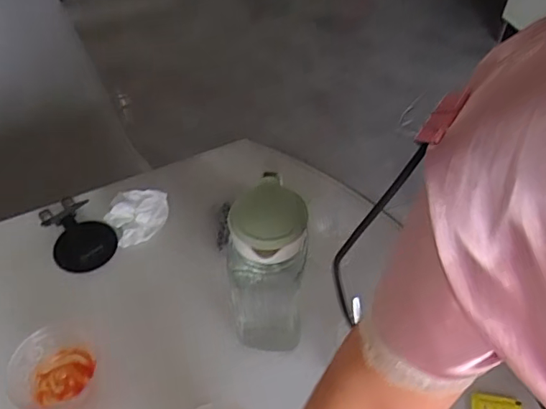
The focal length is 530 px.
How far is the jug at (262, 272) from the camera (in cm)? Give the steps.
Opposite edges: (268, 171), (266, 350)
Actual size ≈ 20.9 cm
Size in pixels = √((268 − 266)² + (350 − 171)²) = 179 px
Distance = focal length × actual size / size in pixels = 530 × 20.9 / 179 = 61.9 cm
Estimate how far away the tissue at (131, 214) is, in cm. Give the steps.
Opposite edges: (103, 218), (167, 218)
Actual size ≈ 9.6 cm
Size in pixels = 167 − 103 = 64 px
Distance = focal length × actual size / size in pixels = 530 × 9.6 / 64 = 79.5 cm
